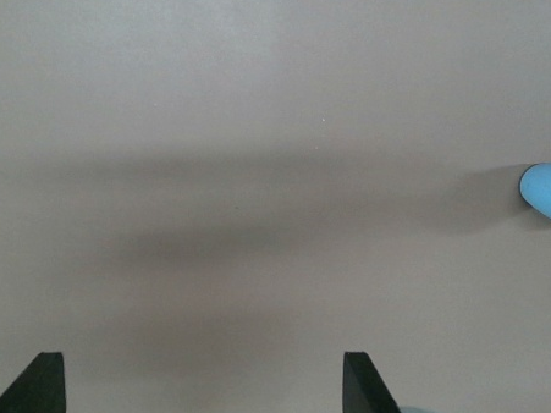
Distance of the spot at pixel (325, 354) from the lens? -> The depth is 65.9 centimeters.
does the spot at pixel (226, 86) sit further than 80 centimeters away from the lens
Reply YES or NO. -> NO.
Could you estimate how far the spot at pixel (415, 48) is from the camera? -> I'd say 55.7 centimeters.
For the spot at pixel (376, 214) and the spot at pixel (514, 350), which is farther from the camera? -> The spot at pixel (514, 350) is further.
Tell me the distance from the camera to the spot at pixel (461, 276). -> About 65.9 centimeters from the camera.
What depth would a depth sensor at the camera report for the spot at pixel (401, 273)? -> Looks like 64.2 centimeters.
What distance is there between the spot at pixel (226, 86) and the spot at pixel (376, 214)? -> Around 24.7 centimeters.
